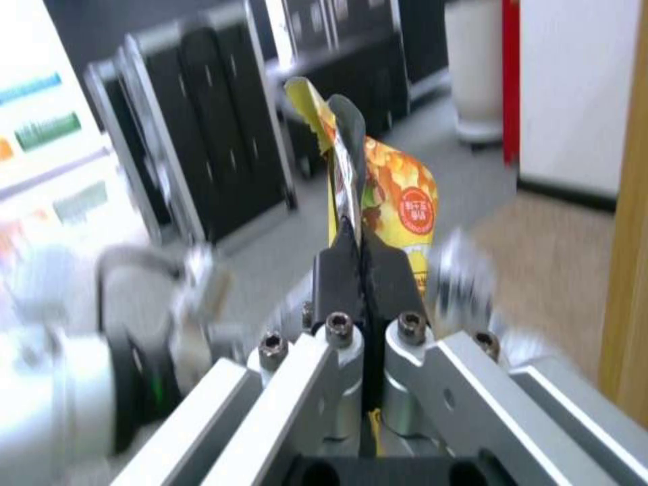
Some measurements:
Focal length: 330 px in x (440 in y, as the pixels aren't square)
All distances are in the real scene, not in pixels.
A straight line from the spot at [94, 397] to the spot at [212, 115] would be 114 cm long.
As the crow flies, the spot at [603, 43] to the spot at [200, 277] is 99 cm.
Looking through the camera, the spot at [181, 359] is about 24 cm away.
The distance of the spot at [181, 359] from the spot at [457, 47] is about 142 cm.
